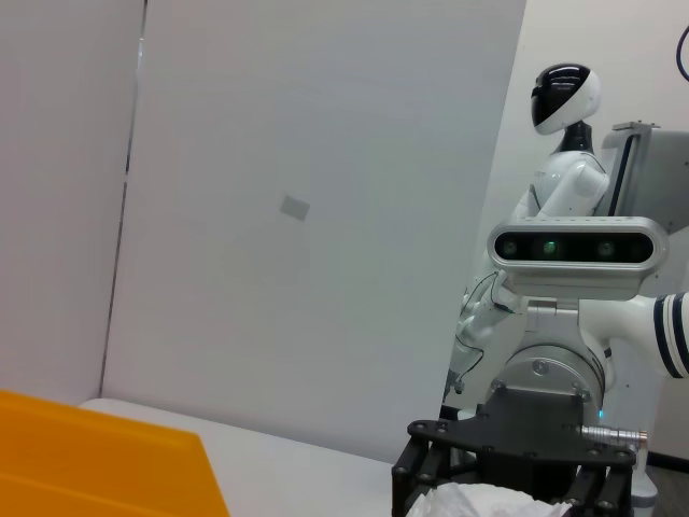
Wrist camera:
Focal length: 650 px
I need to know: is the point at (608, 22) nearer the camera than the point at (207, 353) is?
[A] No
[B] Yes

A

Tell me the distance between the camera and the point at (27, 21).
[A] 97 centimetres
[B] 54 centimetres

B

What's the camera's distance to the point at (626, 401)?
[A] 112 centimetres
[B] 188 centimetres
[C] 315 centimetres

B

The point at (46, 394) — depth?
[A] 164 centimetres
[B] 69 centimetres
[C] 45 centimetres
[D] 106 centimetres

B

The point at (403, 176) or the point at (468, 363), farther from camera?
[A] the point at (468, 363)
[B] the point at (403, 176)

A

